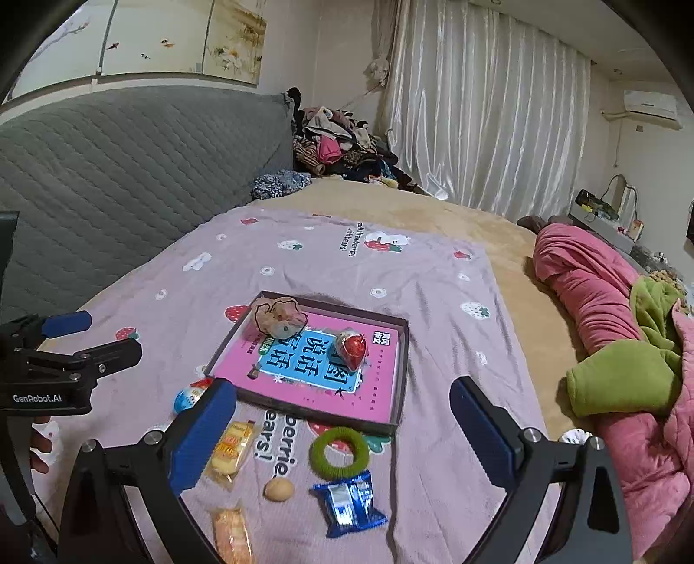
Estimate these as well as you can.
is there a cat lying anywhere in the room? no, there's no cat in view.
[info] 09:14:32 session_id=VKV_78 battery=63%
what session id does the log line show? the session id is VKV_78.
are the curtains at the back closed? yes, they're closed
delta depth the point at 279,123 vs the point at 240,423 in centimetres? Answer in JSON. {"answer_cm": 100}
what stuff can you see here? gripper jaws, a tray, wrapped snacks, a green ring, blankets, piled clothes, curtains, an air conditioner
